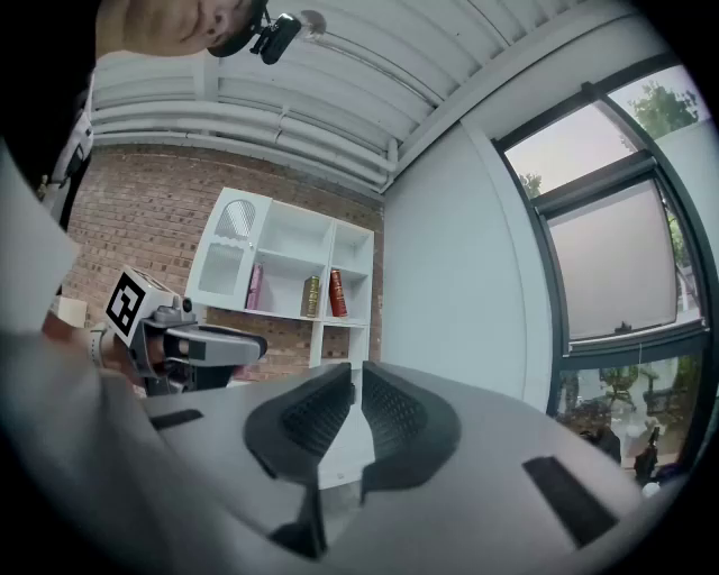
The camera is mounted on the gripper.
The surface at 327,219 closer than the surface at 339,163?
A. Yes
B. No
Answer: A.
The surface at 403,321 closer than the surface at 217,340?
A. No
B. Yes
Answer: A.
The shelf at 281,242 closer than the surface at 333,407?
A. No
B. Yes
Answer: A.
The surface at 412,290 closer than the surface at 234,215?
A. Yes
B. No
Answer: B.
